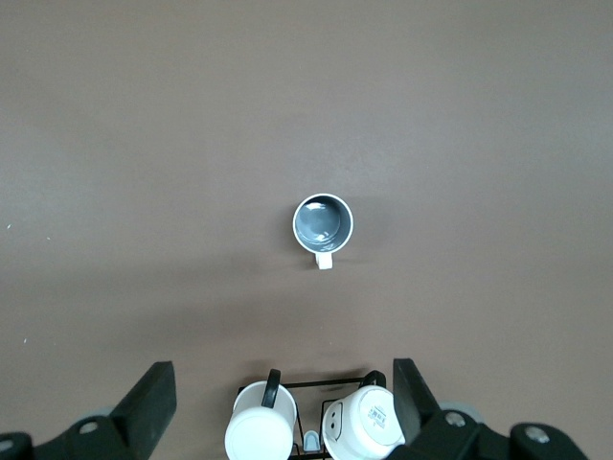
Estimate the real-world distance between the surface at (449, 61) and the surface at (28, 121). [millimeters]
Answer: 667 millimeters
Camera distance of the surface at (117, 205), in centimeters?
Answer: 58.7 centimeters
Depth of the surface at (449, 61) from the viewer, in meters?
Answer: 0.586 meters
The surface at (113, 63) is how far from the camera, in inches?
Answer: 22.3 inches
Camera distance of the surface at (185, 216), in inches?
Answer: 23.3 inches
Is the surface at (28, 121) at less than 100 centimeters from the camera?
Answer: yes
